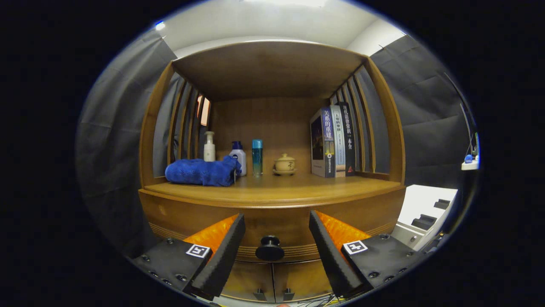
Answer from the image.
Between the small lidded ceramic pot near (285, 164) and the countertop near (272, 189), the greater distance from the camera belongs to the small lidded ceramic pot.
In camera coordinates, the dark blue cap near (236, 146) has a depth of 0.50 meters.
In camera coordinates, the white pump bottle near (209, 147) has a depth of 0.48 meters.
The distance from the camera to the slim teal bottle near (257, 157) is 0.50 meters.
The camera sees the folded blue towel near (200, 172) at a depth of 0.27 meters.
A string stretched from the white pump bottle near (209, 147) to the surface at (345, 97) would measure 0.55 meters.
